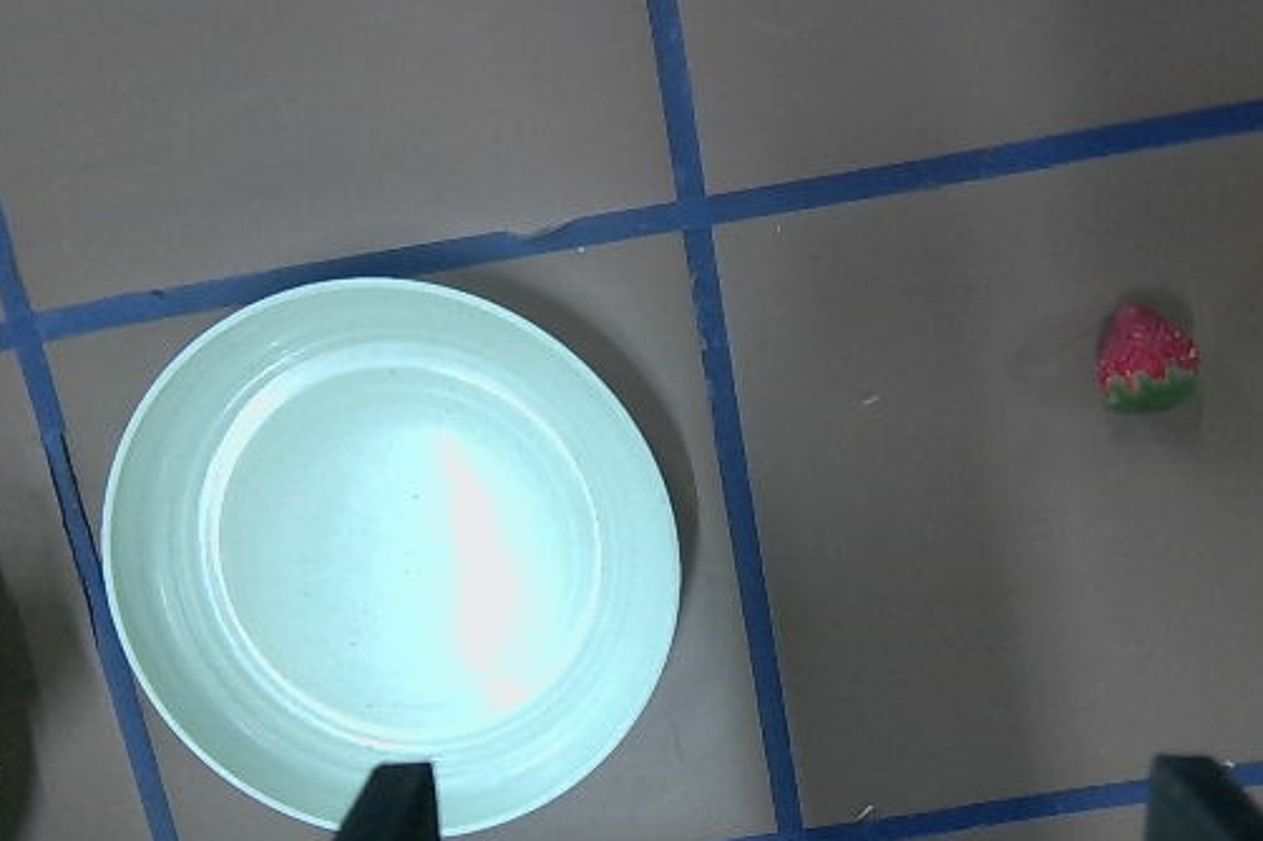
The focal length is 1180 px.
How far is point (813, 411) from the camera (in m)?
0.415
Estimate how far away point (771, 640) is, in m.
0.434
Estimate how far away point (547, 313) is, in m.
0.408
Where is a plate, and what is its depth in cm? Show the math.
Position in the image: (388, 532)
Edges: (104, 556), (678, 556)
Size in pixels = 678 − 104 = 574 px
Real size ≈ 19.8 cm
Distance = focal length × real size / size in pixels = 1180 × 19.8 / 574 = 40.7 cm
